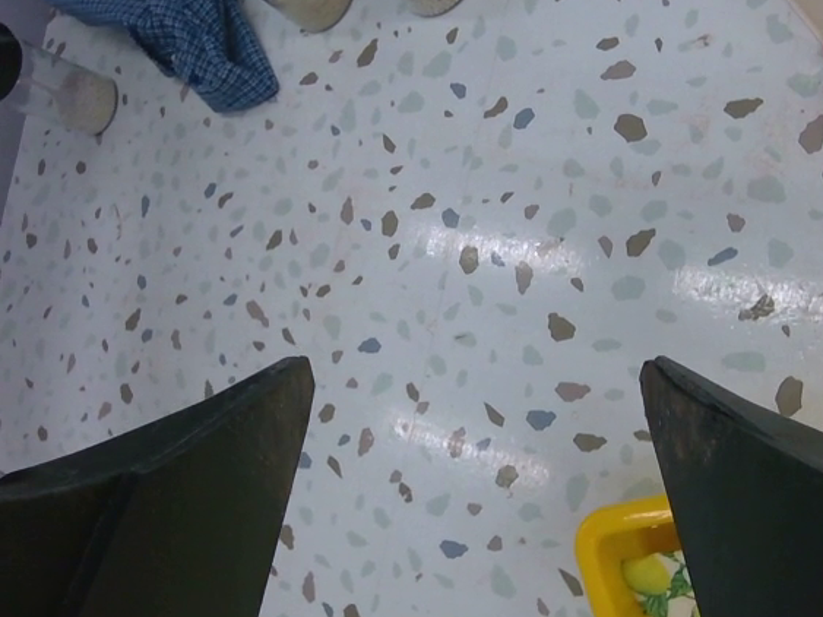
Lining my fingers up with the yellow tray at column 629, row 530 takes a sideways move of 2.8 inches right.
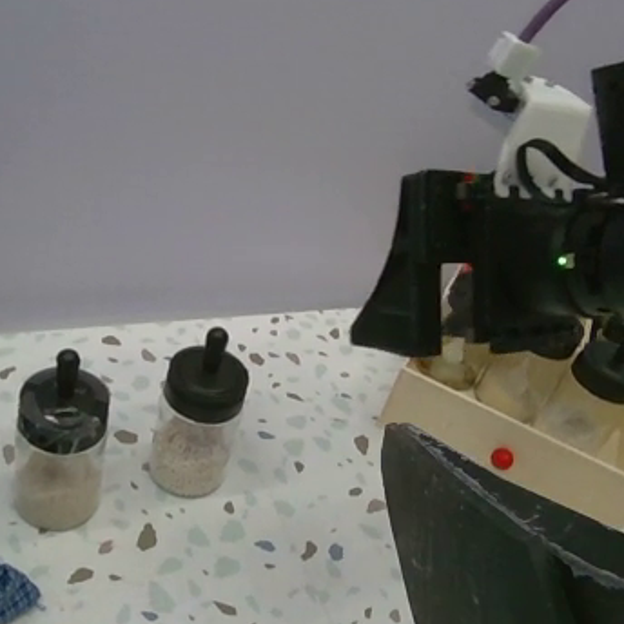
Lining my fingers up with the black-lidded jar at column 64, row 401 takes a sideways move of 3.6 inches left.
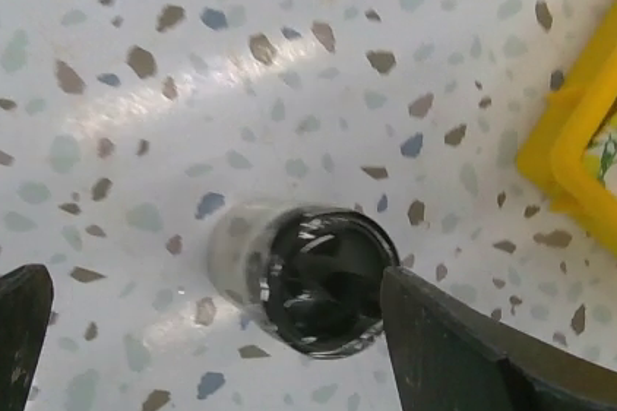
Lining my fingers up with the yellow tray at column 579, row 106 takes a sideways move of 8.0 inches right.
